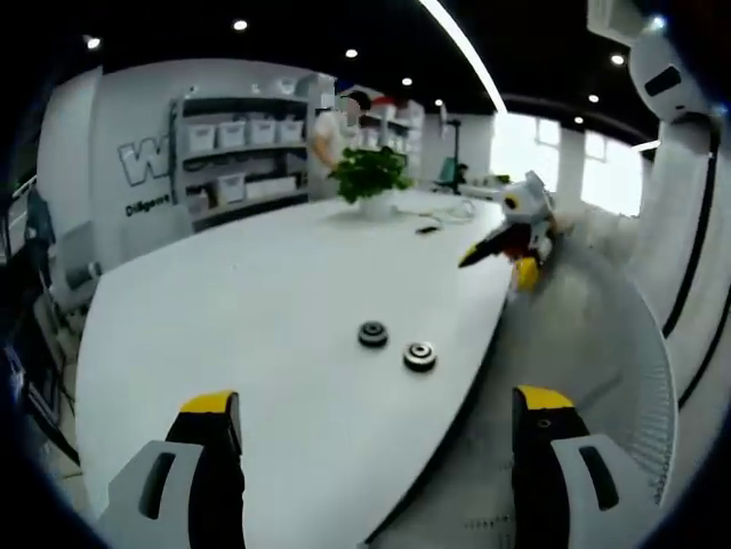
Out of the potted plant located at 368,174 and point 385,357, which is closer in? That's point 385,357.
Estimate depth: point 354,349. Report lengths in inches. Maybe 13.0 inches.
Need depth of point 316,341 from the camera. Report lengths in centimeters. The camera is 34.1 centimeters from point 316,341.
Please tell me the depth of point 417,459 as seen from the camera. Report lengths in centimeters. 18.6 centimeters or so.
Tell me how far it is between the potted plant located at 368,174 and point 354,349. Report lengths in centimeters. I get 76.4 centimeters.
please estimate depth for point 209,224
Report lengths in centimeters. Close to 220.0 centimeters.
